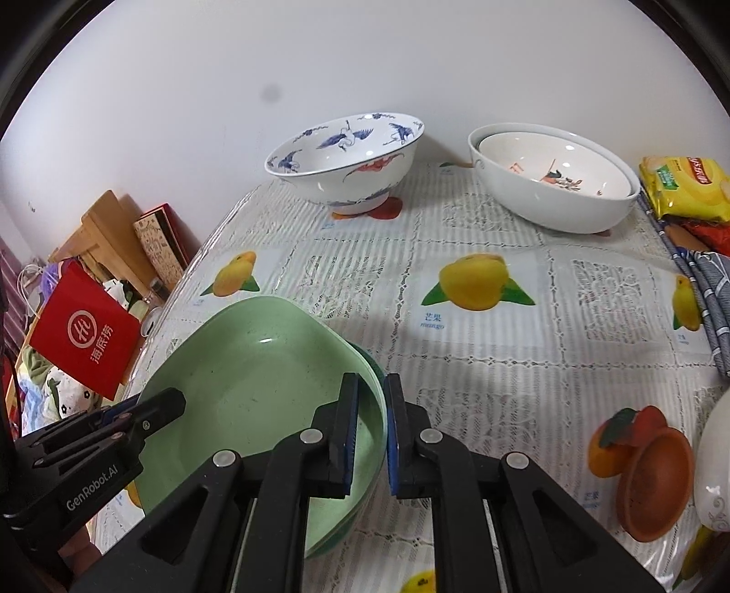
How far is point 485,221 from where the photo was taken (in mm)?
258

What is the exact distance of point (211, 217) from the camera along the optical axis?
528mm

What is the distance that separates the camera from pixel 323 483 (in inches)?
2.49

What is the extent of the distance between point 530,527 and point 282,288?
0.256 metres

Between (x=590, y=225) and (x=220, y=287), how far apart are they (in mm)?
382

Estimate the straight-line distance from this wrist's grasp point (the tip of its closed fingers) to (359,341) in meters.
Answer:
0.078

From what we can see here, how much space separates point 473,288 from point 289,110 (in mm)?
368

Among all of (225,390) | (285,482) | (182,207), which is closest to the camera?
(285,482)

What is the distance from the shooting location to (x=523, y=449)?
0.446ft

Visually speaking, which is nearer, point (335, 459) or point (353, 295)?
point (335, 459)

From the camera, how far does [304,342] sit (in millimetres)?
154

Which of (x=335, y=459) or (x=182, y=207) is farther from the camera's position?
(x=182, y=207)

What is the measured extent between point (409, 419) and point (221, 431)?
12.0cm

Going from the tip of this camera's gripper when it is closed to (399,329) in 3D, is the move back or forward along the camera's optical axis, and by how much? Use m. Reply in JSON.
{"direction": "forward", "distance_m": 0.075}

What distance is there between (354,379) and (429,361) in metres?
0.088

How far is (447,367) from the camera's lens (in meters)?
0.180

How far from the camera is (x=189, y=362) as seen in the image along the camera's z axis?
15.4 cm

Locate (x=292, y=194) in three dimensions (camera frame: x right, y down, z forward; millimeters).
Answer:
(-114, -171, 374)

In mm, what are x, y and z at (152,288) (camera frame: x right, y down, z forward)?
(-466, -48, 468)

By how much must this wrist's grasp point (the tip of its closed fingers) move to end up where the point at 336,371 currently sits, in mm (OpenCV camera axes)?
(-18, -6, 9)

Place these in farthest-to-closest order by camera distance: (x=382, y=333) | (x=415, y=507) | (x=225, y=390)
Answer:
(x=382, y=333), (x=225, y=390), (x=415, y=507)

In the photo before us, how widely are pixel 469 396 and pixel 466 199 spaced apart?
222 millimetres

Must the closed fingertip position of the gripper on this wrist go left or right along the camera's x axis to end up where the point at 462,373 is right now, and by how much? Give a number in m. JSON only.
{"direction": "right", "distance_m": 0.059}

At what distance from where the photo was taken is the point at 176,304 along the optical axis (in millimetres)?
286

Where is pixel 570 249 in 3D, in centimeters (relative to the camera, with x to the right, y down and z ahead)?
(18.5, -5.7, 20.9)

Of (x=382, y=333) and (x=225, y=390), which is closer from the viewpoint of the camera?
(x=225, y=390)

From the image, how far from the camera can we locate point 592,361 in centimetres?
15.3
